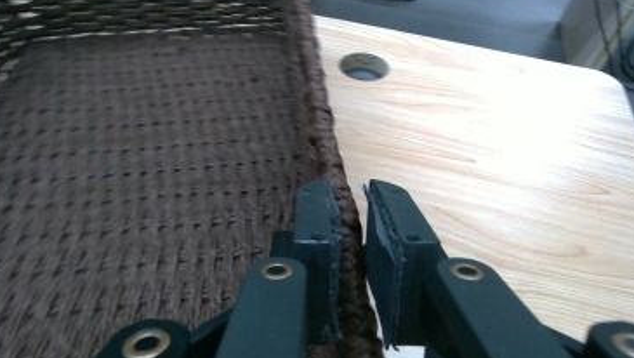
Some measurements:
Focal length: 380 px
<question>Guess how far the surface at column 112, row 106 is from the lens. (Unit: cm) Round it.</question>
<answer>around 30 centimeters</answer>
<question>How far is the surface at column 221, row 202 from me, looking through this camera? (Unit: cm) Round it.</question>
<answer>around 24 centimeters</answer>
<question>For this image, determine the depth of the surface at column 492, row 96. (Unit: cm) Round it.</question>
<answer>around 35 centimeters</answer>
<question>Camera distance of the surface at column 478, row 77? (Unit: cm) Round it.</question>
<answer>around 37 centimeters</answer>
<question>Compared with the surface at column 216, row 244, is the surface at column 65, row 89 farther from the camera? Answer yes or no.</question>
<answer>yes</answer>
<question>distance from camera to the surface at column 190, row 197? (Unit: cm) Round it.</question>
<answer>around 24 centimeters</answer>
